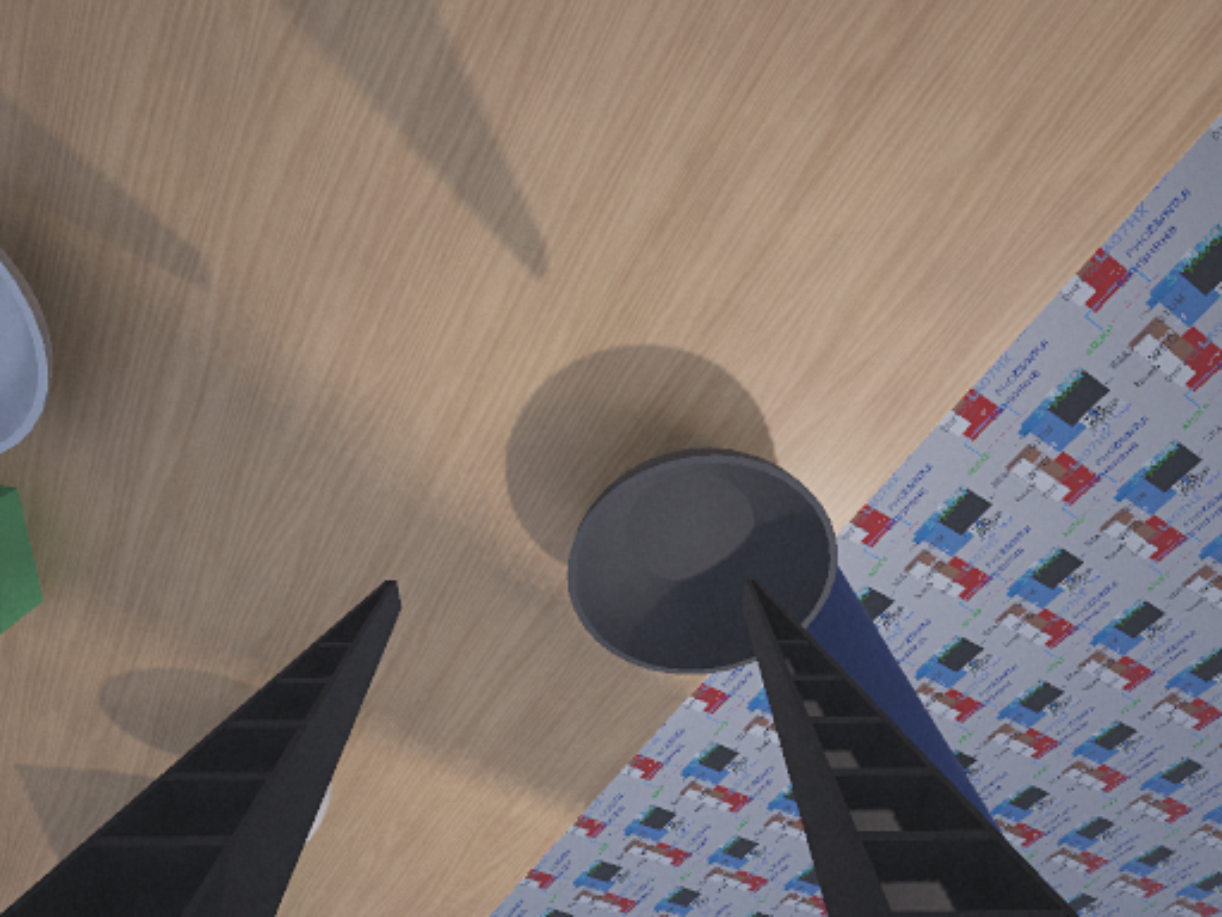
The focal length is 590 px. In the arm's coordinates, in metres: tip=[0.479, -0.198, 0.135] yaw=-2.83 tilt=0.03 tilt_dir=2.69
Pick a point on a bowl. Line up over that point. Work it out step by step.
Bowl: pixel (698, 557)
Where the gripper would land: (578, 456)
Gap right in the image ≈ 0.054 m
Gap up in the image ≈ -0.051 m
Image right, in the arm's axes = (cos(yaw), sin(yaw)) = (cos(-2.83), sin(-2.83)) = (-0.952, -0.307)
Image up, in the arm's axes = (-sin(yaw), cos(yaw)) = (0.307, -0.952)
Move = gap right * image right + gap up * image up = 0.054 * (-0.952, -0.307) + (-0.051) * (0.307, -0.952) = (-0.067, 0.032) m
Target = tip + move = (0.479, -0.198) + (-0.067, 0.032) = (0.412, -0.166) m
Distance to move = sqrt((-0.067)^2 + 0.032^2) = 0.074 m
Lined up before the move (within 0.02 m)? 0.074 >= 0.02, so no
